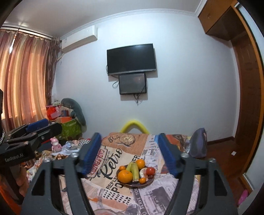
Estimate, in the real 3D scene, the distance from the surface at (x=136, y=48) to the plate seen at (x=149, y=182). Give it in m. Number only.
1.55
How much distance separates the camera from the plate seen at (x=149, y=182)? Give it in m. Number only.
0.37
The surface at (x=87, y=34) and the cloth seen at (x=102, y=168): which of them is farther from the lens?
surface at (x=87, y=34)
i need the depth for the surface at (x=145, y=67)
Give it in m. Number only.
1.34
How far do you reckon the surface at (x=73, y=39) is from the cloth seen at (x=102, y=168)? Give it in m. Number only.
2.12
